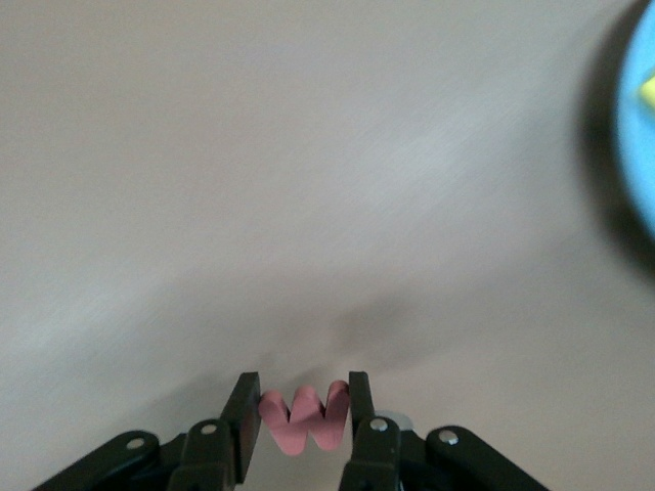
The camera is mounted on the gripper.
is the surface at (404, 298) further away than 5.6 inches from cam Yep.
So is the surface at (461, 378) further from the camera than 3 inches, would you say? Yep.
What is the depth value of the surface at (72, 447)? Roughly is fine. Approximately 8 inches.
